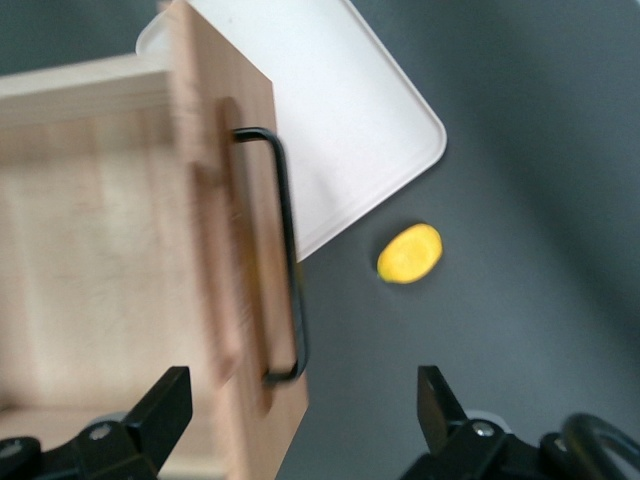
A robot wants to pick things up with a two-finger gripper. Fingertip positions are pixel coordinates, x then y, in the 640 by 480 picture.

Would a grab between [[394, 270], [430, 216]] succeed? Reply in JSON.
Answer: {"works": false, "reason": "finger_hits_object"}

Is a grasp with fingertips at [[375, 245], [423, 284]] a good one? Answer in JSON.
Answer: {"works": true}

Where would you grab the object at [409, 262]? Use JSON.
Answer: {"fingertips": [[388, 233], [431, 274]]}

